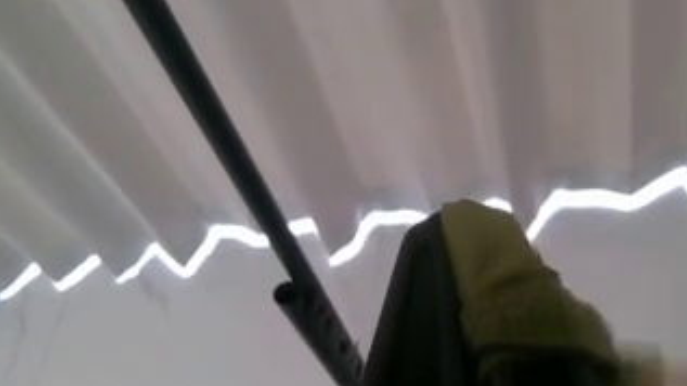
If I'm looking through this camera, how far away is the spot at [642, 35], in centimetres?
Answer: 118.6 cm.
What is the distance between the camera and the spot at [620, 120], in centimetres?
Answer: Approximately 132.3 cm.
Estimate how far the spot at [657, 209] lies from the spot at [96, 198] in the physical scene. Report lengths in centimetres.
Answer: It comes to 122.0 cm.
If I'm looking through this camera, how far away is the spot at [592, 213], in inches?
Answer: That's 57.8 in.
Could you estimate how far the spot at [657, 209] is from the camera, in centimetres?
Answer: It's 143.1 cm away.
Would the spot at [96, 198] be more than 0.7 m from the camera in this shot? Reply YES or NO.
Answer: YES
